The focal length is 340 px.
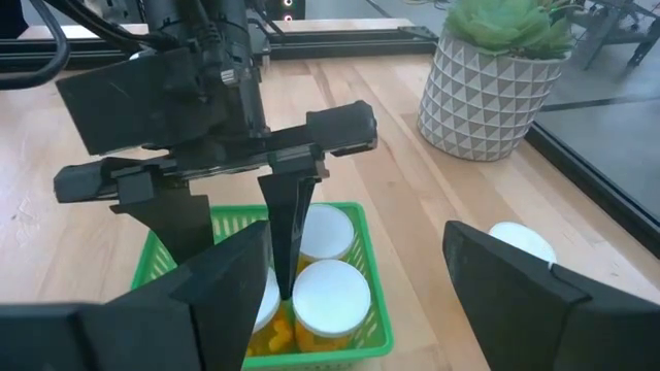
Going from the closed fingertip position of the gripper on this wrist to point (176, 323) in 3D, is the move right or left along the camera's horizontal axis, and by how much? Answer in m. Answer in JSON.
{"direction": "left", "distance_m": 0.034}

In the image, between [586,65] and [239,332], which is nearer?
[239,332]

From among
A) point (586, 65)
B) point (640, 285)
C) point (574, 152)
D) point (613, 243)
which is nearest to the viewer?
point (640, 285)

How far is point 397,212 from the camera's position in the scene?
331 millimetres

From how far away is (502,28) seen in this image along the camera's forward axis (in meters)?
0.304

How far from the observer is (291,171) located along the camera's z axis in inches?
6.90

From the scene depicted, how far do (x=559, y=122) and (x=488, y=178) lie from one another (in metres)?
2.506

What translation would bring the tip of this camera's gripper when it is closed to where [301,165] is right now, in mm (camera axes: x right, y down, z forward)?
(-24, -29, 64)

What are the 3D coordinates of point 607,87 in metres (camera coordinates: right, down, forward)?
(2.382, -0.834, 2.818)

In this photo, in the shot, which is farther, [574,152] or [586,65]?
[586,65]

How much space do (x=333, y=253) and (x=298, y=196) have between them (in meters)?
0.051

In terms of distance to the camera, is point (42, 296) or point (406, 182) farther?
point (406, 182)

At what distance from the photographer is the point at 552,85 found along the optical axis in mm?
340

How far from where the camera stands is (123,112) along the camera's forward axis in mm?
139

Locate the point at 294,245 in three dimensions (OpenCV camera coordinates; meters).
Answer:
(-0.019, 0.034, 0.188)

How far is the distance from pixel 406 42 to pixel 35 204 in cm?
58.5

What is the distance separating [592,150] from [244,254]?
2.697 metres

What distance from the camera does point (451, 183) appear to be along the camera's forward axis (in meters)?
0.367

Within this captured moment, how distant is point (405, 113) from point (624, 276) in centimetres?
29.2

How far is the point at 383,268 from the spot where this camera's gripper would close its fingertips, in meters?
0.186

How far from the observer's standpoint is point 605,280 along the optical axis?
289mm

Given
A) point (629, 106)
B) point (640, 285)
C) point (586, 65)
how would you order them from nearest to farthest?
point (640, 285) → point (629, 106) → point (586, 65)

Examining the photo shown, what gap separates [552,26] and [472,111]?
3.96 inches

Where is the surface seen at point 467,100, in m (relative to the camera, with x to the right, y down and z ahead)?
(0.149, -0.090, 0.354)

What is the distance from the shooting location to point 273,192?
0.182 m

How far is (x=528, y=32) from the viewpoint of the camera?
0.307 meters

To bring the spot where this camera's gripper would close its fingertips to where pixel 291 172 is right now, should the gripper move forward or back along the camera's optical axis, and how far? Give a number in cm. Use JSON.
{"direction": "forward", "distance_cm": 6.8}
